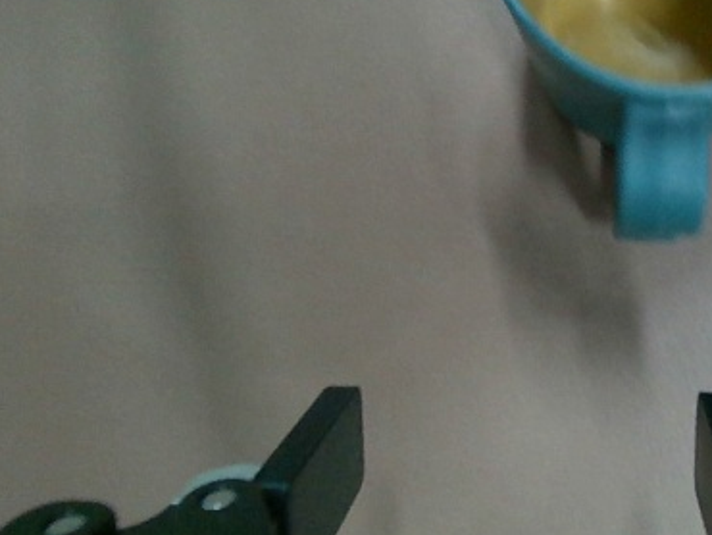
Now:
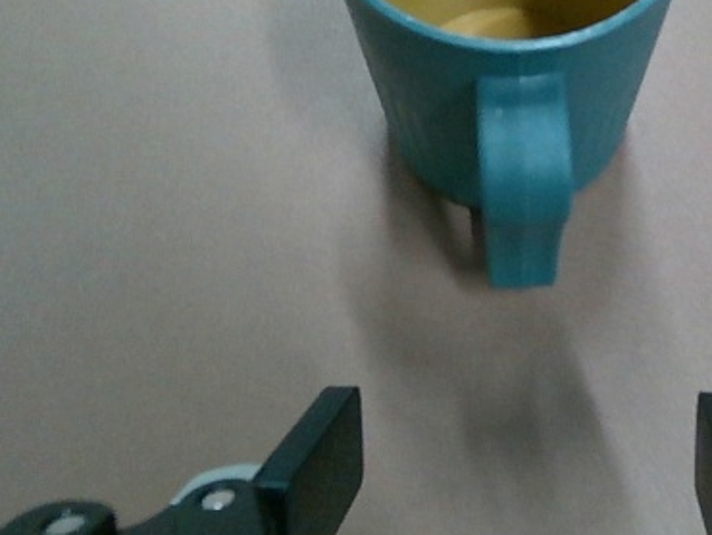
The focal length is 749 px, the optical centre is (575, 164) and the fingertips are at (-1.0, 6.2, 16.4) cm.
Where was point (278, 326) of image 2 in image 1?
[422, 232]
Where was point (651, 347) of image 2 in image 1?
out of view
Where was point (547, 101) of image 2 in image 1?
[690, 135]
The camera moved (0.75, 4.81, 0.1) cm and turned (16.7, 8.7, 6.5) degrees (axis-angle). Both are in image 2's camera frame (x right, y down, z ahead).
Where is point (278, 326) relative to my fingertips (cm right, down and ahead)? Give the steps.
Same point in image 1: (422, 232)
Lens distortion: small
Corrected for the turn = (422, 232) rotated by (-16.7, -8.7, -6.5) degrees = (304, 501)
Parallax in y = 501 - 326 = 175 px
Pixels from centre = 501 - 164 = 337 px
Depth = (focal length * move down - pixels from centre * move ahead) / parallax = (749 * 4.81 - 337 * 0.1) / 175 = (3602.69 - 33.7) / 175 = 3568.99 / 175 = 20.4 cm
Right of the camera = (x - centre x) * depth / focal length = (278 - 575) * 20.4 / 749 = -8.1 cm
Down from the camera = (y - centre y) * depth / focal length = (326 - 164) * 20.4 / 749 = 4.4 cm
Offset = (right, down, depth) - fingertips = (-8.1, 4.4, 20.4) - (-1.0, 6.2, 16.4) = (-7.1, -1.8, 4.0) cm
Would closing now pinch that exact spot? no
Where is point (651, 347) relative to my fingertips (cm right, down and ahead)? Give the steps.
Same point in image 1: out of view, so can't triangulate
Estimated depth: about 21.2 cm
Right of the camera = (x - centre x) * depth / focal length = (651 - 575) * 21.2 / 749 = 2.2 cm
Down from the camera = (y - centre y) * depth / focal length = (347 - 164) * 21.2 / 749 = 5.2 cm
Offset = (right, down, depth) - fingertips = (2.2, 5.2, 21.2) - (-1.0, 6.2, 16.4) = (3.2, -1.0, 4.8) cm
Would closing now pinch that exact spot? no
